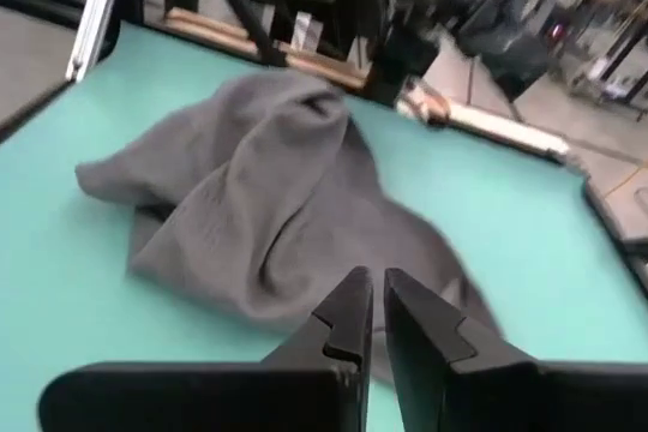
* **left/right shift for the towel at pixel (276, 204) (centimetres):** 6.5 left
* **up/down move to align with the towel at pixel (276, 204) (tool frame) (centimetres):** 4.9 down
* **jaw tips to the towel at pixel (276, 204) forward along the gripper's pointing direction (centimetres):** 21.5
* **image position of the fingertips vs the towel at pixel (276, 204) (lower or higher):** lower
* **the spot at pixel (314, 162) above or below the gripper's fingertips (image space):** above
